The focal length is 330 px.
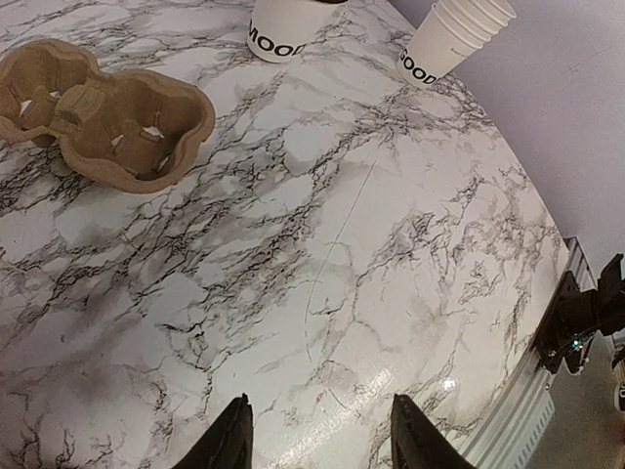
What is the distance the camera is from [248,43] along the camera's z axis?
0.32 m

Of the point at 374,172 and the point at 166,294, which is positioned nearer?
the point at 166,294

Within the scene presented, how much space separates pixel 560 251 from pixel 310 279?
1.552 ft

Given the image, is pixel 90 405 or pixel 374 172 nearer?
pixel 90 405

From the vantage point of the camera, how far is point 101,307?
188 millimetres

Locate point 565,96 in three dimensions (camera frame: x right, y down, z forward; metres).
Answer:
(0.442, -0.259, 0.436)

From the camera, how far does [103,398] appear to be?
0.17 meters

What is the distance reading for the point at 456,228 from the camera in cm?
35.7

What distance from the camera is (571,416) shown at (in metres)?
0.36

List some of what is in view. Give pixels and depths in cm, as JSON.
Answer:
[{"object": "cup", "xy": [285, 27], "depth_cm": 28.6}, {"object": "carrier", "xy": [107, 112], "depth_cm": 20.4}]

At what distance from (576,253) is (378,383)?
537 millimetres

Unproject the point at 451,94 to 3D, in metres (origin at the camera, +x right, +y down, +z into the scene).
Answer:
(0.218, -0.241, 0.476)

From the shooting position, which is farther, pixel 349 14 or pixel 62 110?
pixel 349 14

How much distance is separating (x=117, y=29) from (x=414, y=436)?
420mm

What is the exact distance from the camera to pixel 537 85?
0.47 meters

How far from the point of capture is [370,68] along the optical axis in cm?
40.2

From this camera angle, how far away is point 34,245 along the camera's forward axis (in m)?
0.18

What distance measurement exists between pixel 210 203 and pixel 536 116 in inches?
23.21
